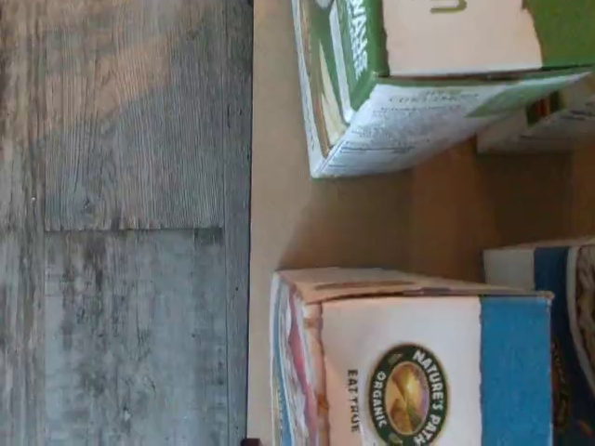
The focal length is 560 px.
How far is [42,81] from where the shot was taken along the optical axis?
1.387 feet

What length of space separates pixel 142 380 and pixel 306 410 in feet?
0.893

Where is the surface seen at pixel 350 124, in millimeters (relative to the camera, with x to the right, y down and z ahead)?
(16, -38, 195)

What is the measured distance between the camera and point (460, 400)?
5.78 inches

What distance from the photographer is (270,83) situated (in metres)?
0.348

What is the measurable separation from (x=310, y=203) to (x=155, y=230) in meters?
0.138

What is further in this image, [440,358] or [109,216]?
[109,216]

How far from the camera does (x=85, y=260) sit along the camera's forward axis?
0.417m

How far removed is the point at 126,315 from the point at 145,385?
5.3cm

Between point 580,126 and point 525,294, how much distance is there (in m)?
0.159

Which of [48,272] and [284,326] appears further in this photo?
[48,272]

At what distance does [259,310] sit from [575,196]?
210mm

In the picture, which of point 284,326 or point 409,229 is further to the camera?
point 409,229

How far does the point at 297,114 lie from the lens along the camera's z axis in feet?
1.140

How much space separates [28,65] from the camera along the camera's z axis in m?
0.423

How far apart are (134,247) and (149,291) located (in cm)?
3.4

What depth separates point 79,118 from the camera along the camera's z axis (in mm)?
422

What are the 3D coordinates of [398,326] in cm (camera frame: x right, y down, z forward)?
(2.4, 2.4, 14.5)

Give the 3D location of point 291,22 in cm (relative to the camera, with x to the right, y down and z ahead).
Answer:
(-0.9, -13.0, 34.9)

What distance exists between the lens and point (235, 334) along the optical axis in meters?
0.419

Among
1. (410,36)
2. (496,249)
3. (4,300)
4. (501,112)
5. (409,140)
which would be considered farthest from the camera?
(4,300)

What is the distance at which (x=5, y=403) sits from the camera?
0.411 meters

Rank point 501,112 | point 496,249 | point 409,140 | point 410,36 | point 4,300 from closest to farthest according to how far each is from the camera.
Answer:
1. point 410,36
2. point 501,112
3. point 409,140
4. point 496,249
5. point 4,300
